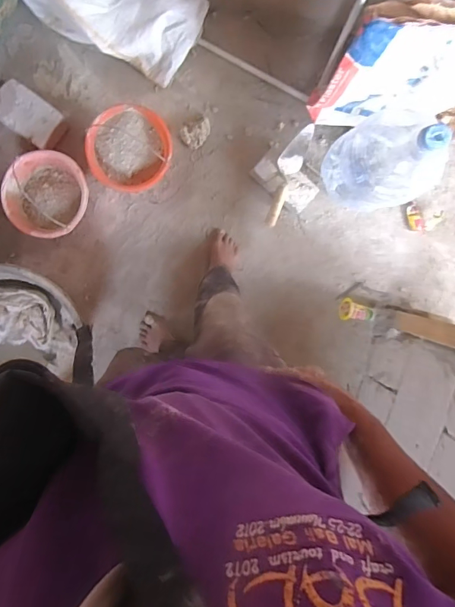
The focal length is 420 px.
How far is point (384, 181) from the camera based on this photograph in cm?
128.4

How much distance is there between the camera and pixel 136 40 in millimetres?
1086

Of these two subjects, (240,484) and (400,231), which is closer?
(240,484)

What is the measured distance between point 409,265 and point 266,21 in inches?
33.48

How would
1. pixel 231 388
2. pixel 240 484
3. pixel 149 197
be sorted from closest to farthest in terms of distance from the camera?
1. pixel 240 484
2. pixel 231 388
3. pixel 149 197

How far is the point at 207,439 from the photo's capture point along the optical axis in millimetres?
301

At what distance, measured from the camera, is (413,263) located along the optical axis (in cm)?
140.4

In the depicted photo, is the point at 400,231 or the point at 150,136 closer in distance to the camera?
the point at 150,136

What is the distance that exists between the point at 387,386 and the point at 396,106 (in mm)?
753

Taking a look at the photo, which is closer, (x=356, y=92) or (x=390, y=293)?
(x=356, y=92)

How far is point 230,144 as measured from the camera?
4.143ft

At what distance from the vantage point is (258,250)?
1282 mm

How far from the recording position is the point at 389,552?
0.748 feet

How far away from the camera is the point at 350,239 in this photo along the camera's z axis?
131.7 cm

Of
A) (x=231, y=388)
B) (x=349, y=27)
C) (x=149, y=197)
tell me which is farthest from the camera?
(x=149, y=197)

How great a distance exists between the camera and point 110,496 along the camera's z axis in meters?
0.21

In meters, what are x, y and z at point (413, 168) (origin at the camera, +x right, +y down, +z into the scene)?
(0.533, -0.405, 1.295)

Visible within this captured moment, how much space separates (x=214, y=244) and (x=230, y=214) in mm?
105

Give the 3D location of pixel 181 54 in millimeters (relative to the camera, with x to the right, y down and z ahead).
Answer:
(-138, -708, 1145)

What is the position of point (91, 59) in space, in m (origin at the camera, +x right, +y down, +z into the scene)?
(-0.405, -0.718, 1.155)

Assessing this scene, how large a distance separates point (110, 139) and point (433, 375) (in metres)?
1.01

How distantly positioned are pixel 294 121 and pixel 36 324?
952 mm

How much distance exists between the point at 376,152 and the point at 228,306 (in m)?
0.73
